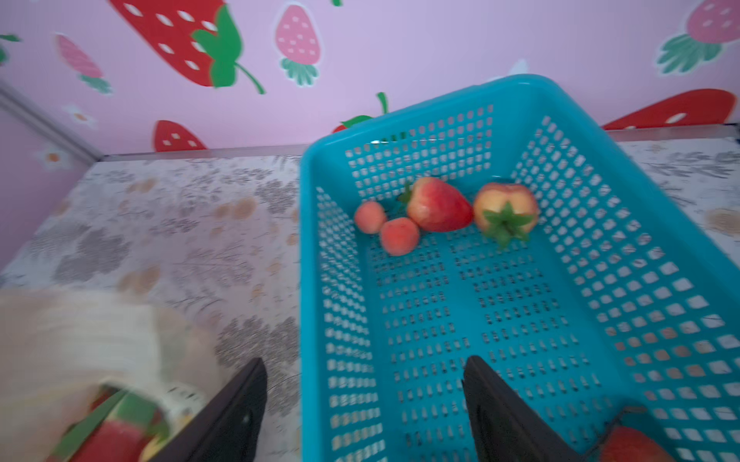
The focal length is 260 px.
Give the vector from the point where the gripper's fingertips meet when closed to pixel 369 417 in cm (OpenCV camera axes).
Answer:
(0.4, 9.6, 11.6)

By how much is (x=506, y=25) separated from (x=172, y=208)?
1.836ft

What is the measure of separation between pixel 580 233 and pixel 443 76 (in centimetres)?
23.6

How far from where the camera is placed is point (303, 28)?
0.327 m

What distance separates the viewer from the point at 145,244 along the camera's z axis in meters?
0.433

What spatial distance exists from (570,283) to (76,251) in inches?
29.57

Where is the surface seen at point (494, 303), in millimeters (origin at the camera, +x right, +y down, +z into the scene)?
(129, 74, 260)

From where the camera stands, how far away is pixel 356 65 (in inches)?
13.81

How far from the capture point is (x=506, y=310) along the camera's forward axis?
25.5cm

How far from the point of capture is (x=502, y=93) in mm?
266

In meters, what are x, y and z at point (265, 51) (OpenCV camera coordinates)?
(-0.140, -0.227, 0.360)

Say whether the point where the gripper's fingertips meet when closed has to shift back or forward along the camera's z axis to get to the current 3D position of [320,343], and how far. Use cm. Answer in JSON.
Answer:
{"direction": "forward", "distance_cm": 8.9}

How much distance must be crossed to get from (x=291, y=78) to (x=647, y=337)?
468mm

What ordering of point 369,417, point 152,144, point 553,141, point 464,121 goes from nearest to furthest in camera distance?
point 369,417 < point 553,141 < point 464,121 < point 152,144

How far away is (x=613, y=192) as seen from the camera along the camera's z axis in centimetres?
19.7

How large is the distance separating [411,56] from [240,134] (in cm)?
35.0

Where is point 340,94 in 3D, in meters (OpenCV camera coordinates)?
(-0.038, -0.184, 0.389)

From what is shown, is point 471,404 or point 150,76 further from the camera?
point 150,76

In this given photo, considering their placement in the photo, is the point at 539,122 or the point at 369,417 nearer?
the point at 369,417

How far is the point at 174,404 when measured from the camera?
0.654 ft

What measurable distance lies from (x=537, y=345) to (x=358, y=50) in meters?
0.369

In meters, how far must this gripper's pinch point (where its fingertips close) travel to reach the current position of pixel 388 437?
0.178

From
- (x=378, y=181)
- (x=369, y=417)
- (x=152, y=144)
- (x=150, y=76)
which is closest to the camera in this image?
(x=369, y=417)

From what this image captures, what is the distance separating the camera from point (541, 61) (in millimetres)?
302

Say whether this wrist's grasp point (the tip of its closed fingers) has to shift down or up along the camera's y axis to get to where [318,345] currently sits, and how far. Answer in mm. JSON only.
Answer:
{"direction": "down", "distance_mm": 28}

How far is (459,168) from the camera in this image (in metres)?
0.322

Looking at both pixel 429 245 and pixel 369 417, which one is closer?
pixel 369 417
